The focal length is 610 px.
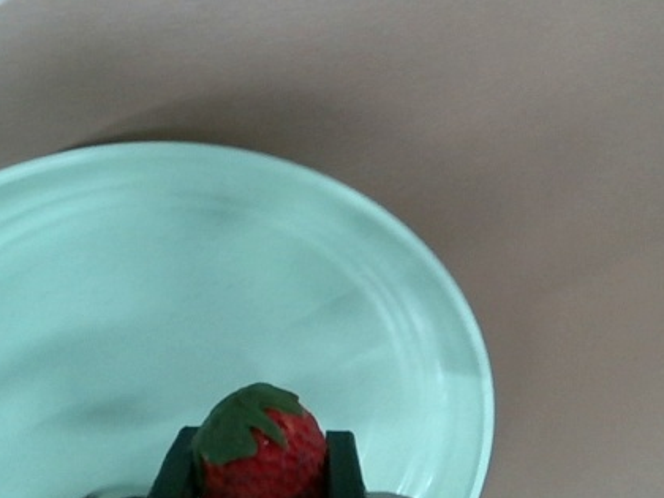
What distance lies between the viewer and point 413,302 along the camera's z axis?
18.7cm

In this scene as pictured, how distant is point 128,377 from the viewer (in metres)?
0.18

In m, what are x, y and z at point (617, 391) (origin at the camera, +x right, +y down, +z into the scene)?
(0.110, 0.055, 0.243)

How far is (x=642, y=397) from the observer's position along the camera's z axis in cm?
24.7

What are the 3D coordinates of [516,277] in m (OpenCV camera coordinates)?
(0.063, 0.010, 0.213)

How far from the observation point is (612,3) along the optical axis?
0.19 metres

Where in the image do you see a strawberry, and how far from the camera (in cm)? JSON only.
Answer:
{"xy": [261, 467], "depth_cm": 13.1}

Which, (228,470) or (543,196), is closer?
(228,470)

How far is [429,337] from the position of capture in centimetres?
19.3

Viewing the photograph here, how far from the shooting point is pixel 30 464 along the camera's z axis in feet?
0.59

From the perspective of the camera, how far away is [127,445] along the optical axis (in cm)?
18.8

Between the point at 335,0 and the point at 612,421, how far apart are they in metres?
0.19

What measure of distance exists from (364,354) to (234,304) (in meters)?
0.05

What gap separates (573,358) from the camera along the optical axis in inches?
9.11

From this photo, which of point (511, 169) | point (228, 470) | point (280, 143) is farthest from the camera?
point (511, 169)

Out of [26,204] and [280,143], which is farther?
[280,143]

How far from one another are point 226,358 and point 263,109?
0.248 ft

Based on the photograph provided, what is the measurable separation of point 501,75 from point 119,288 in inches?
5.12
